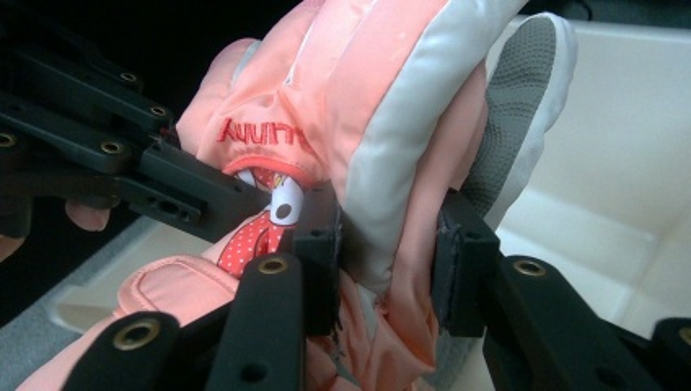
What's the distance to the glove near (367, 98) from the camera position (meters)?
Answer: 0.076 m
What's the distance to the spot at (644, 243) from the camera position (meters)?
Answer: 0.248 m
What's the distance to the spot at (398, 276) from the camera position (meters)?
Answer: 0.089 m
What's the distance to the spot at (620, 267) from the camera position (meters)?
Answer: 0.242 m
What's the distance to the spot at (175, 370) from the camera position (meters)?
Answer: 0.051 m
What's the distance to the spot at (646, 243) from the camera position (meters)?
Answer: 0.248 m
